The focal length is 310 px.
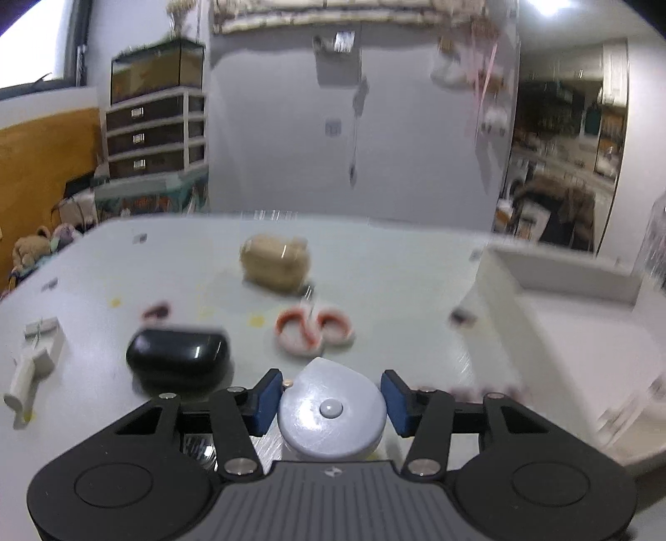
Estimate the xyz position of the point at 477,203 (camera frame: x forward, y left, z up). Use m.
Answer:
(1.059, -0.557, 0.384)

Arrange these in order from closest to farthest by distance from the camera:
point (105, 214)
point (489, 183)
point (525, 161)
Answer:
1. point (105, 214)
2. point (489, 183)
3. point (525, 161)

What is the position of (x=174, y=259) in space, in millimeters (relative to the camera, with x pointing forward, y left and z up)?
(350, 196, 54)

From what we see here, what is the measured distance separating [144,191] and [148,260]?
0.629 meters

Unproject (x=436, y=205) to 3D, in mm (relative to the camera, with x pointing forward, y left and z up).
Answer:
(1079, -390, 364)

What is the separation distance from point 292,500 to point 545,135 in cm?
363.8

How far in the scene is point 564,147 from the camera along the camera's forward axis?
2080 mm

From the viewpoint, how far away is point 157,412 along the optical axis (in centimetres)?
8.2

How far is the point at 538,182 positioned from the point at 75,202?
67.07 inches

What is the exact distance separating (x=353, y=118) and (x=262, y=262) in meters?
0.885

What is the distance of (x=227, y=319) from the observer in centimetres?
25.8

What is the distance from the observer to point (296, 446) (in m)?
0.109

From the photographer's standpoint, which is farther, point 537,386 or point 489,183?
point 489,183

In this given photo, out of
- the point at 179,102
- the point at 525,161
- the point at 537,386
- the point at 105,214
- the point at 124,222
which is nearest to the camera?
the point at 537,386

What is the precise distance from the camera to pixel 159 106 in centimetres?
71.3

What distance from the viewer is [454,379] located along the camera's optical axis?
0.213 metres

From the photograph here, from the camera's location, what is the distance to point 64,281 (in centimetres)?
29.7

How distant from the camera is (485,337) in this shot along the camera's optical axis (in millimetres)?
254

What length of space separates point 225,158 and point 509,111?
1.072 metres

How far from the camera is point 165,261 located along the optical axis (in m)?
0.346

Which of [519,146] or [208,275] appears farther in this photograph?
[519,146]

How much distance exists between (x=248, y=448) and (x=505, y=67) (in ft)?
4.199

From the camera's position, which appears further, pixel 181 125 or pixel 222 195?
pixel 222 195
